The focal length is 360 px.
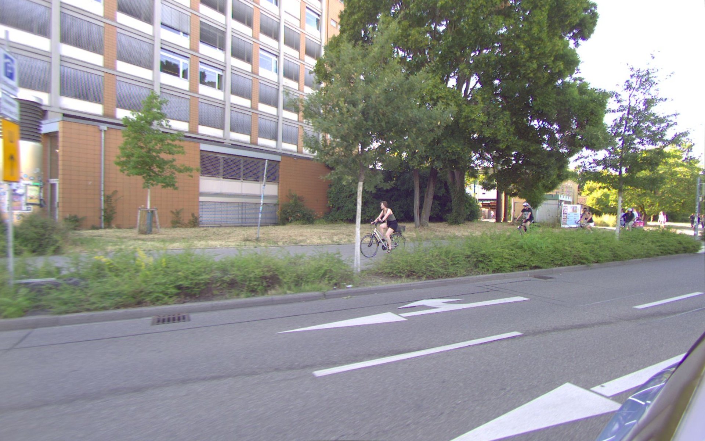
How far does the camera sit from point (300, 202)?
81.7ft

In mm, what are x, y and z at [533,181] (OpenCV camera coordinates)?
(11396, -2067, 22370)

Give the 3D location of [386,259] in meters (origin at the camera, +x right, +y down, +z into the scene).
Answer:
(0.92, 0.98, 8.58)

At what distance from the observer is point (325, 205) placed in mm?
28719

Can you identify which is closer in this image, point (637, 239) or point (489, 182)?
point (637, 239)

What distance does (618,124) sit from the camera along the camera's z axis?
13.1 meters

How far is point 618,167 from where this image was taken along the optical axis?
14.0m

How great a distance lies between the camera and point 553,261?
1045 cm

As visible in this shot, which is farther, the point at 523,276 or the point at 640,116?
the point at 640,116

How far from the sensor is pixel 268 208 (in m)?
24.9

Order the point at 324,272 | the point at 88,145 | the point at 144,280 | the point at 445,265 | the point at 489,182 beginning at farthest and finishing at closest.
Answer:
the point at 489,182, the point at 88,145, the point at 445,265, the point at 324,272, the point at 144,280

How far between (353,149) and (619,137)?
1070cm

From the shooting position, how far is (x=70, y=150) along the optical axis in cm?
1655

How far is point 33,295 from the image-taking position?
541 cm

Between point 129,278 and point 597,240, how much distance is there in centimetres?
1335

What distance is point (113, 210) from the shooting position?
17828mm

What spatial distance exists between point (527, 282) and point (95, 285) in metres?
8.63

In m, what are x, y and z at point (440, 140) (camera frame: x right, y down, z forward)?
(4.75, -3.74, 18.74)

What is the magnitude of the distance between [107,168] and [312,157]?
14.0 metres

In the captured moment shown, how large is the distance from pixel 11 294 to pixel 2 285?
0.45 m

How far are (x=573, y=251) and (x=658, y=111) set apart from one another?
6.69 m

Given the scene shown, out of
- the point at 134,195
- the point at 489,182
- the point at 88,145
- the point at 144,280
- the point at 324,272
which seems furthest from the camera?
the point at 489,182
